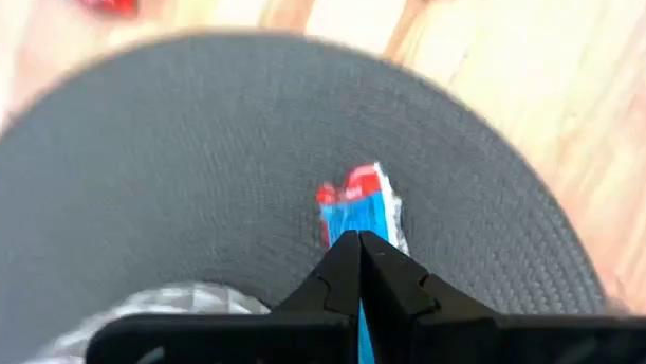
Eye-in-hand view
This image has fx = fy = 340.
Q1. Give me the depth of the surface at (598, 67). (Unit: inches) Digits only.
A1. 5.6

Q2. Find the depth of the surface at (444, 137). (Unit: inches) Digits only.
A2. 6.0

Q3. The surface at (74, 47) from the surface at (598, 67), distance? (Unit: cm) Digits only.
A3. 24.8

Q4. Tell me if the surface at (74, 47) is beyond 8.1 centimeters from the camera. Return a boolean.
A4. True

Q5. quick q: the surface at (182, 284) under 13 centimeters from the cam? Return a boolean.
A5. False

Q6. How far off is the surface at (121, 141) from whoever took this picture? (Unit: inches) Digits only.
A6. 6.9

